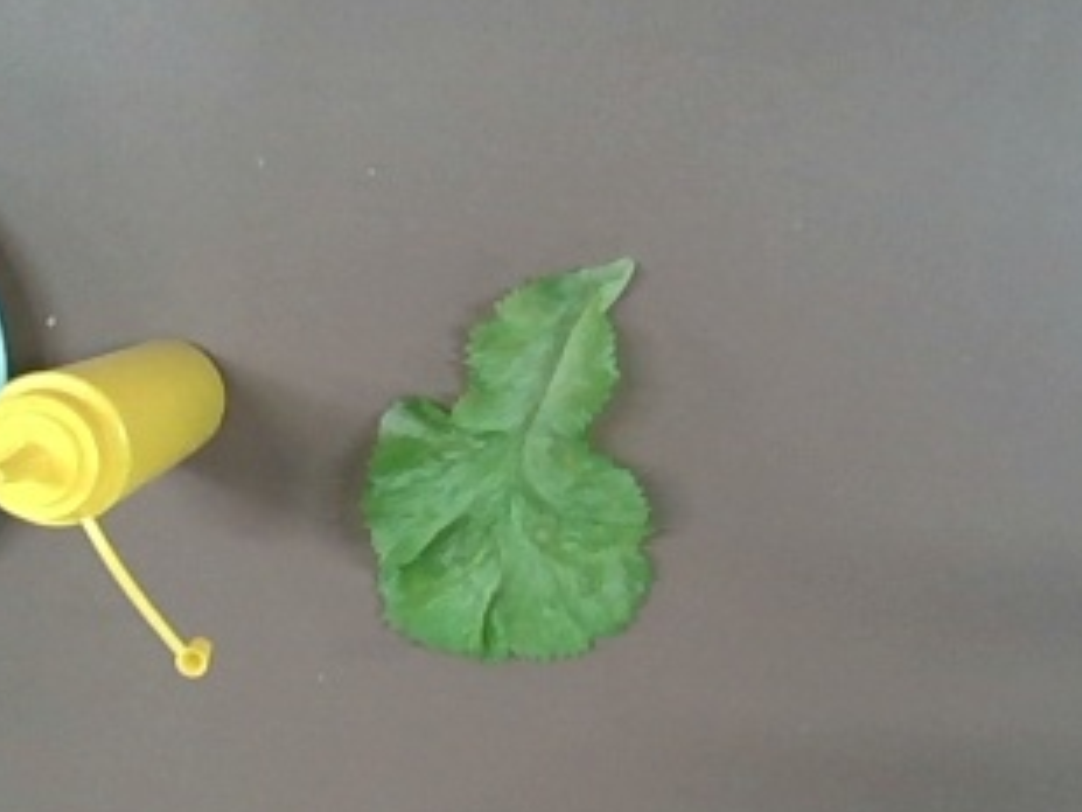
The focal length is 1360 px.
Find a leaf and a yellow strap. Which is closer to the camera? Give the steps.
Leaf: at (509, 526), depth ≈ 54.6 cm
Yellow strap: at (190, 656), depth ≈ 43.2 cm
Comparison: 43.2 < 54.6
Closer: yellow strap
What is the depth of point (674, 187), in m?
0.519
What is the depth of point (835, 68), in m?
0.506
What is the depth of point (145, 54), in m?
0.514
